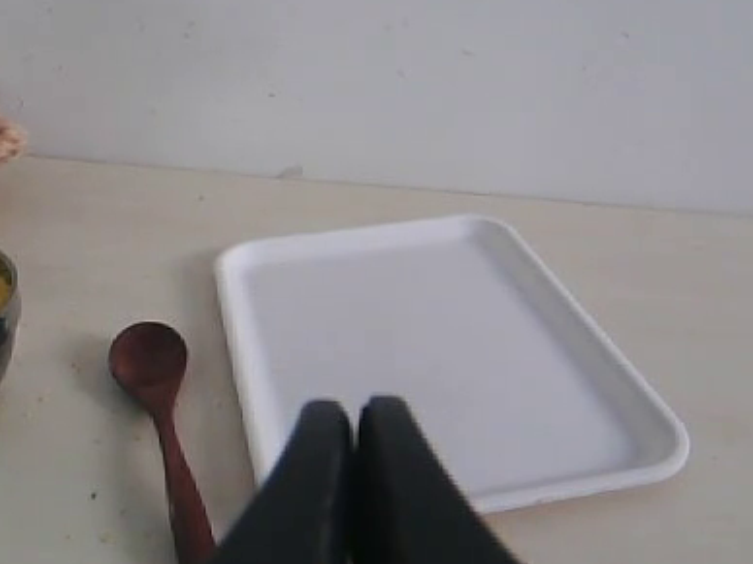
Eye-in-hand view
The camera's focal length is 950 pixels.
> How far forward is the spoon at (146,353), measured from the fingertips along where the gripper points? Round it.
Still 35 cm.
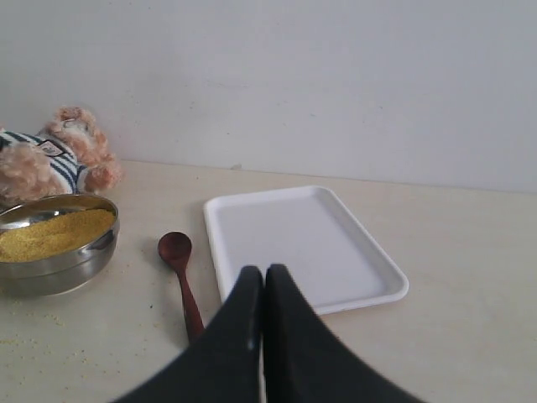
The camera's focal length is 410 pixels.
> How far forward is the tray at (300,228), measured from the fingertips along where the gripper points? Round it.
Still 40 cm.
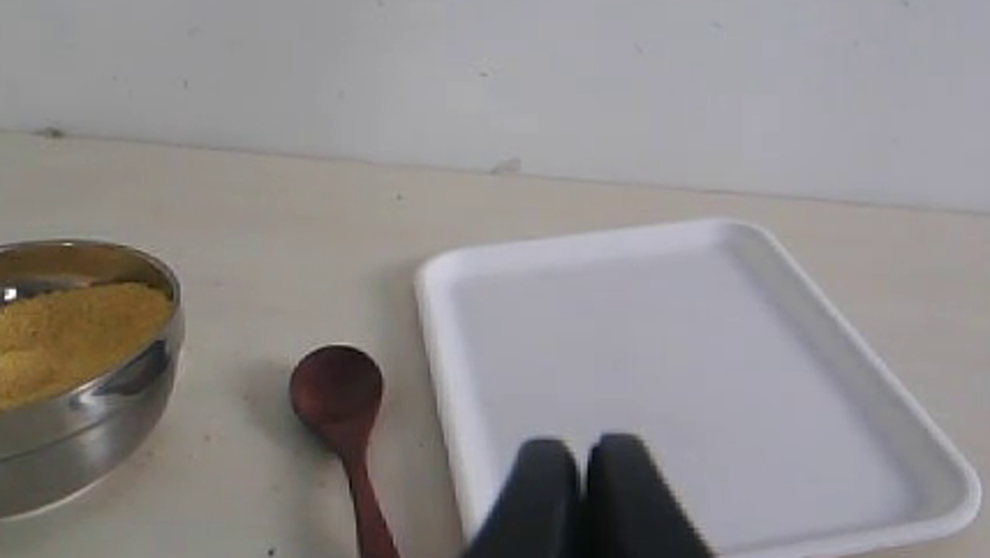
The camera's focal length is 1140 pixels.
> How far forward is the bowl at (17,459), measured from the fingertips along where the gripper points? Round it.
Still 25 cm.
